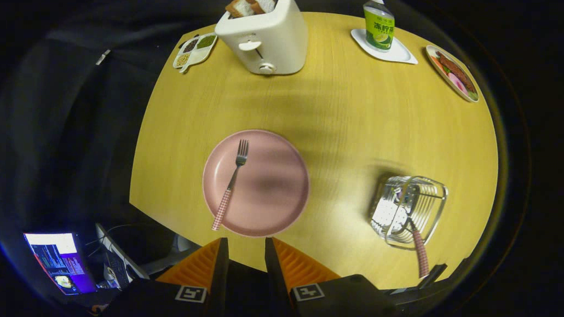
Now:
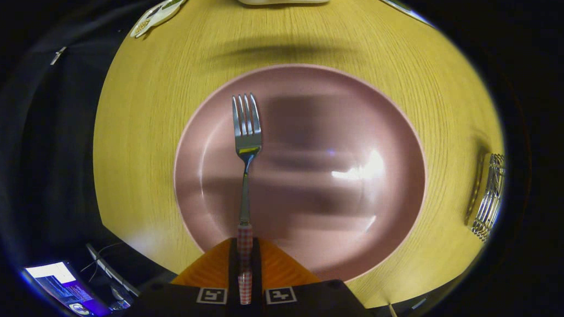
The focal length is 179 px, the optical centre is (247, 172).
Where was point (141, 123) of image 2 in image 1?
[181, 141]
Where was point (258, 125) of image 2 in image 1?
[242, 155]
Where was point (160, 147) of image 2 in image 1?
[193, 157]
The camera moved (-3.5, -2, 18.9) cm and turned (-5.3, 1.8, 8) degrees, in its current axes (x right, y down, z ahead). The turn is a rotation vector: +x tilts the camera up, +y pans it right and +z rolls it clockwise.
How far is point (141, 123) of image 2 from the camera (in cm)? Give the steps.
Match in image 1: (181, 141)
Lens distortion: too large to triangulate
Depth ≈ 22.2 cm
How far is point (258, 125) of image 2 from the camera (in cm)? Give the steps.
Match in image 1: (242, 155)
Lens distortion: too large to triangulate
Depth ≈ 14.2 cm
